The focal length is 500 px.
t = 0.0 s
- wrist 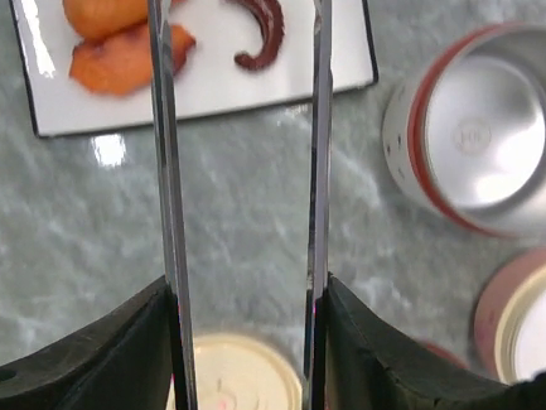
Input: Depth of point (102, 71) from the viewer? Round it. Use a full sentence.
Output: Point (102, 71) sits 29 centimetres from the camera.
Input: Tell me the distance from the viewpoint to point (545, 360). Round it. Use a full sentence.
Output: The depth of point (545, 360) is 35 centimetres.
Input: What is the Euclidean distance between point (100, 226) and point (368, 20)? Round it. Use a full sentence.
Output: Going straight from point (100, 226) to point (368, 20) covers 22 centimetres.
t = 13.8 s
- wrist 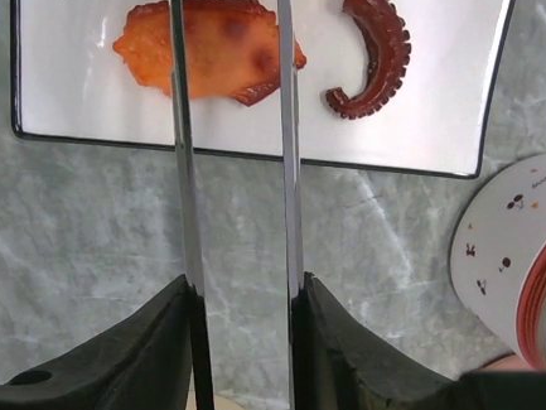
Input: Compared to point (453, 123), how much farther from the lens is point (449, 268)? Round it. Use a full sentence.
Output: The offset in depth of point (449, 268) relative to point (453, 123) is 6 centimetres.
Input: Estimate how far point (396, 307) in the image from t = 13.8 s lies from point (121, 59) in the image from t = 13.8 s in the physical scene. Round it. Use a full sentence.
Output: The segment joining point (121, 59) in the image from t = 13.8 s and point (396, 307) in the image from t = 13.8 s has a length of 21 centimetres.
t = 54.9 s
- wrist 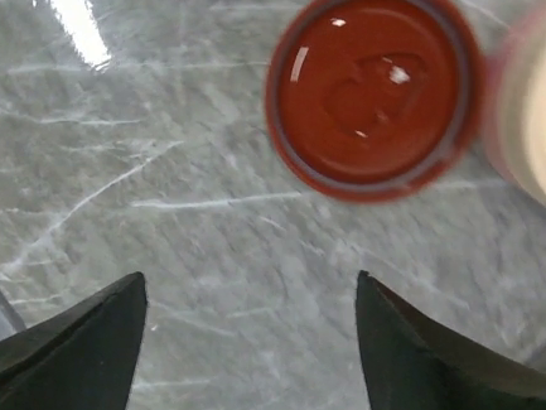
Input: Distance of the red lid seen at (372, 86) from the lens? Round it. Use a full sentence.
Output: The z-distance from the camera to the red lid seen at (372, 86) is 27 centimetres.
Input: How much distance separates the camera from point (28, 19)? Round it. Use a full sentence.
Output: The photo places point (28, 19) at a depth of 26 centimetres.
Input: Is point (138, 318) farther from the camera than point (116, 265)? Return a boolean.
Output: false
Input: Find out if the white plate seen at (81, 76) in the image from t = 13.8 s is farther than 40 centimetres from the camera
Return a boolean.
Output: false
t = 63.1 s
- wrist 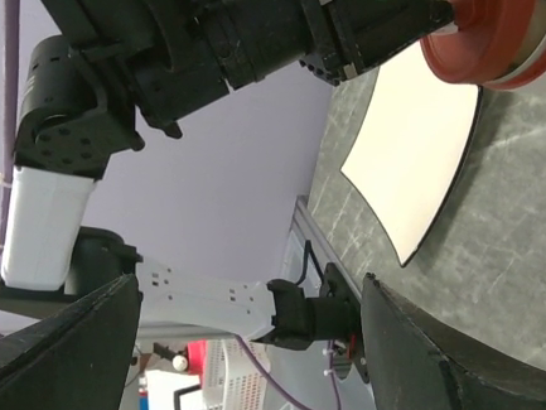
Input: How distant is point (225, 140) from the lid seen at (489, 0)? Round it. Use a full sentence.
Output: The straight-line distance between the lid seen at (489, 0) and point (225, 140) is 58 centimetres.
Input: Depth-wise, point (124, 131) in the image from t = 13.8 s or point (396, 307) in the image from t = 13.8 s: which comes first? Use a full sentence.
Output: Of point (396, 307) in the image from t = 13.8 s and point (124, 131) in the image from t = 13.8 s, the one nearer the lens is point (124, 131) in the image from t = 13.8 s.
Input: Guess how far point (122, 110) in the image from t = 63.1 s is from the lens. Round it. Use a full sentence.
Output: The distance between the lens and point (122, 110) in the image from t = 63.1 s is 30 centimetres.
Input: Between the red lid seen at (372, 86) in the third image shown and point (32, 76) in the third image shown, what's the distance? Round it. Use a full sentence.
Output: Measured point to point, the red lid seen at (372, 86) in the third image shown and point (32, 76) in the third image shown are 19 centimetres apart.
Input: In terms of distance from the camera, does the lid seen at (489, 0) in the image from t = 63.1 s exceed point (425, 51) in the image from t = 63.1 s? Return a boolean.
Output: false
